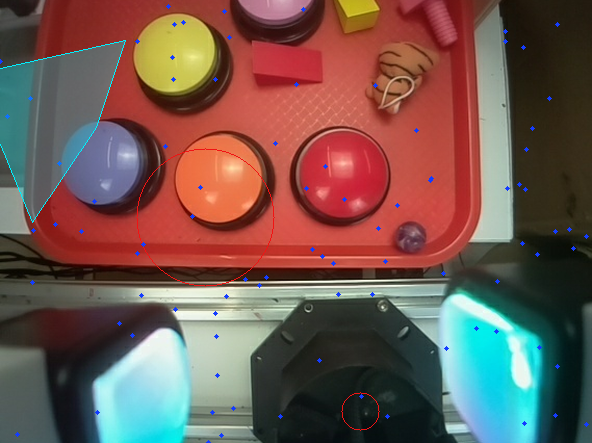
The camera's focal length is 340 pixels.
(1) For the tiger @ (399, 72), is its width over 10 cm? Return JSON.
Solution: {"value": false}
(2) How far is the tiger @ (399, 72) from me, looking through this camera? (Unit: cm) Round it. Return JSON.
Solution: {"value_cm": 29}
